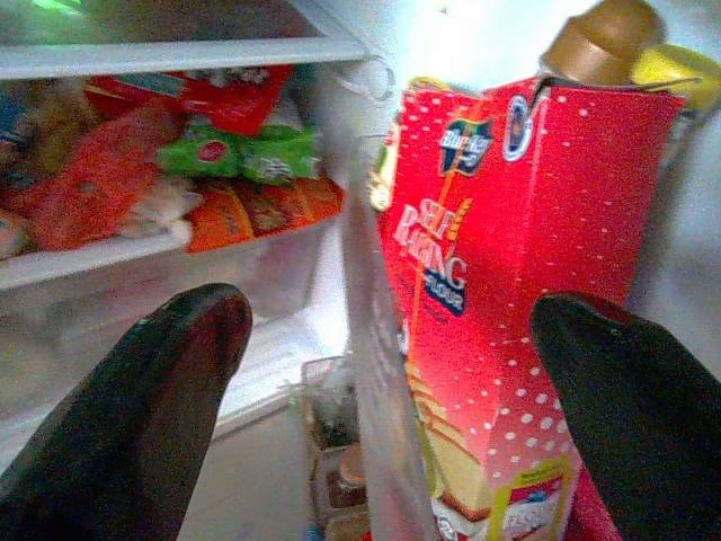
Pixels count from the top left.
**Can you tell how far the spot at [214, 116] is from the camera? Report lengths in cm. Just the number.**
44.6

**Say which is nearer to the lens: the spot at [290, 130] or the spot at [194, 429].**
spot at [194, 429]

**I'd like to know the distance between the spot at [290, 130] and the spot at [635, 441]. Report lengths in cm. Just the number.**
46.9

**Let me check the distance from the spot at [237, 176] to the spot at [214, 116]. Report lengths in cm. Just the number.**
7.0

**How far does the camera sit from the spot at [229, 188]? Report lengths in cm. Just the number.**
49.7

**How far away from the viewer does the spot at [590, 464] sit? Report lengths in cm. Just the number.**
8.4

